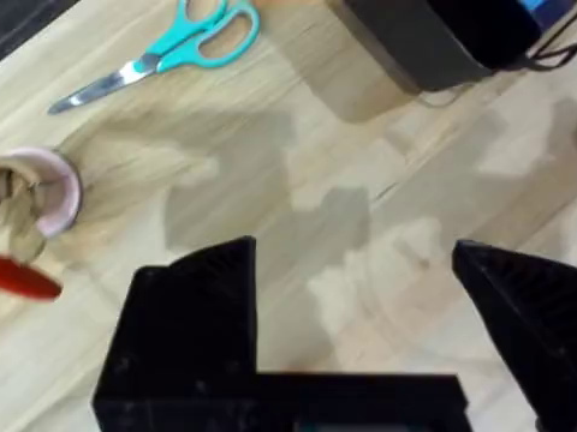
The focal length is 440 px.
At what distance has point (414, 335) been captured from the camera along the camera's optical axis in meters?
0.453

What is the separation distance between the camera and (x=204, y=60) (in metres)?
0.397

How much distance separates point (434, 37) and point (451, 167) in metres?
0.158

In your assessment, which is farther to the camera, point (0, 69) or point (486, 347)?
point (486, 347)

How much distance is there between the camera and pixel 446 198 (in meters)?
0.452

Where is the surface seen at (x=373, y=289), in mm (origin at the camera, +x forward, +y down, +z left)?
(443, 74, -84)

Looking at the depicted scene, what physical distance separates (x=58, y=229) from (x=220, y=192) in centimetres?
14.9

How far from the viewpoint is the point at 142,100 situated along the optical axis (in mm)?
398

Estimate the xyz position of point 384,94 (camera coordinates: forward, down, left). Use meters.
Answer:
(0.436, -0.119, -0.093)

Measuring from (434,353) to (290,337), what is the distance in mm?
150

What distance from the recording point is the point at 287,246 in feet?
1.399

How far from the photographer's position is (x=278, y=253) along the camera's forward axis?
425 millimetres

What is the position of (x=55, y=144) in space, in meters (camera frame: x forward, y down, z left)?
(0.387, -0.065, 0.213)

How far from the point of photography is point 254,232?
420 mm

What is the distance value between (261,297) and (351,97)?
8.36 inches

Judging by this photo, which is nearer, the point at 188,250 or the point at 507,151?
the point at 188,250

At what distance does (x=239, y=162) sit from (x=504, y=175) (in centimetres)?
26.8

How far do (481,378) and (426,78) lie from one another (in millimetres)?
309

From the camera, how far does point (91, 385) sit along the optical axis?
402 mm

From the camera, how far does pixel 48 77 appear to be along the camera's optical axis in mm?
384

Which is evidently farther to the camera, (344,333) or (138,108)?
(344,333)
